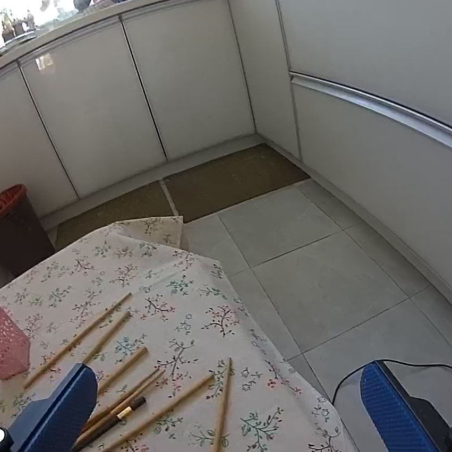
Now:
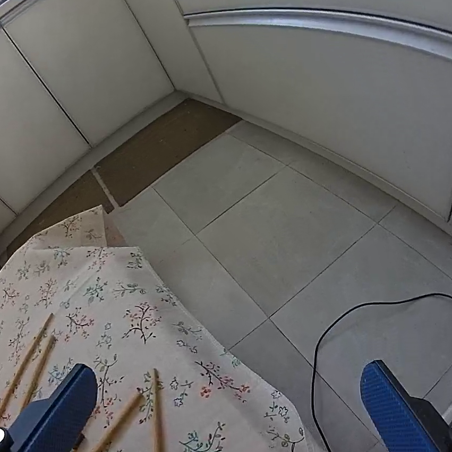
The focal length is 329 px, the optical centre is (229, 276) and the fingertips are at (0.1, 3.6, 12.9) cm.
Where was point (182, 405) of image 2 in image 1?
[249, 390]
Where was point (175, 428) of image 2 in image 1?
[239, 407]
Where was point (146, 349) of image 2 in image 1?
[224, 342]
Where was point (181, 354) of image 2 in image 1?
[254, 352]
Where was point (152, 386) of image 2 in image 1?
[224, 371]
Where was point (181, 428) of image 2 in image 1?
[244, 408]
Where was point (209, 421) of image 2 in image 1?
[270, 406]
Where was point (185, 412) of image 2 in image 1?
[250, 396]
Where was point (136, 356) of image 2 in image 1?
[213, 345]
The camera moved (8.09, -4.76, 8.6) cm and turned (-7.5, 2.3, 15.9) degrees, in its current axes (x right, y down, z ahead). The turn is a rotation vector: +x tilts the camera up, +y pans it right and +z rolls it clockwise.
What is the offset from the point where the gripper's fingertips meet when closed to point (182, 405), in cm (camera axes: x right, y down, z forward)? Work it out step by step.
In image 1: (249, 390)
Lens distortion: too large to triangulate
Depth by eye ≈ 29.0 cm
Right of the camera ≈ -4.5 cm
Down from the camera ≈ 12.1 cm
Offset = (right, down, depth) - fingertips = (-4.5, 12.1, 29.0) - (0.1, 3.6, 12.9) = (-4.6, 8.5, 16.1) cm
Between the fingers? no
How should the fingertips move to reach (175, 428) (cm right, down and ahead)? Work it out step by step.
In image 1: (239, 407)
Lens distortion: too large to triangulate
Depth by eye ≈ 28.0 cm
Right of the camera ≈ -5.0 cm
Down from the camera ≈ 14.2 cm
Offset = (right, down, depth) - fingertips = (-5.0, 14.2, 28.0) - (0.1, 3.6, 12.9) = (-5.1, 10.6, 15.1) cm
Between the fingers? no
